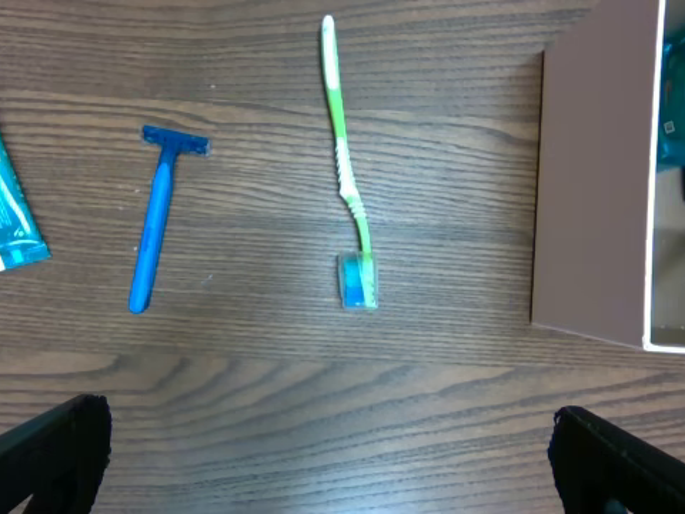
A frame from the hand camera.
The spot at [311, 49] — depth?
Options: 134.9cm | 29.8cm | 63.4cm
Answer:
29.8cm
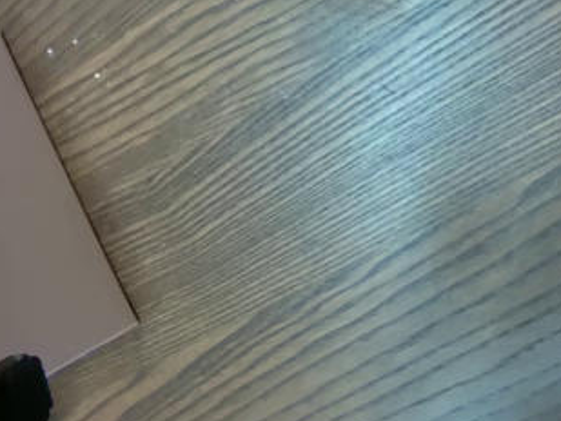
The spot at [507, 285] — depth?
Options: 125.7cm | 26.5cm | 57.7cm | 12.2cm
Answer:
26.5cm
